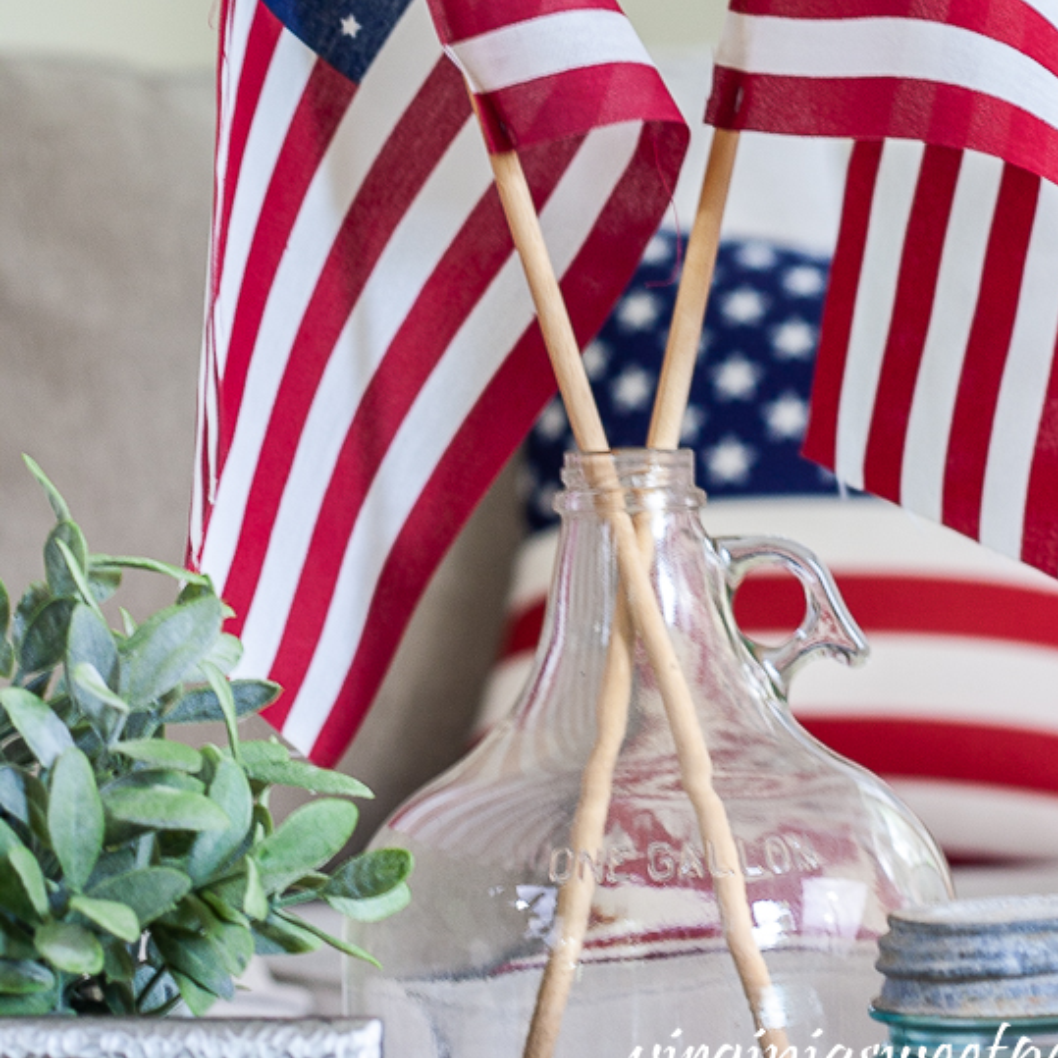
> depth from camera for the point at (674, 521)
About 868 mm
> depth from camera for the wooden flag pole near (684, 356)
About 940 mm
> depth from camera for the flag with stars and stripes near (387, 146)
About 1085 mm
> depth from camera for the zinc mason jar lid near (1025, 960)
About 715 mm
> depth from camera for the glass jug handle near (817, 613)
About 895 mm
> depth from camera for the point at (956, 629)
About 1401 mm
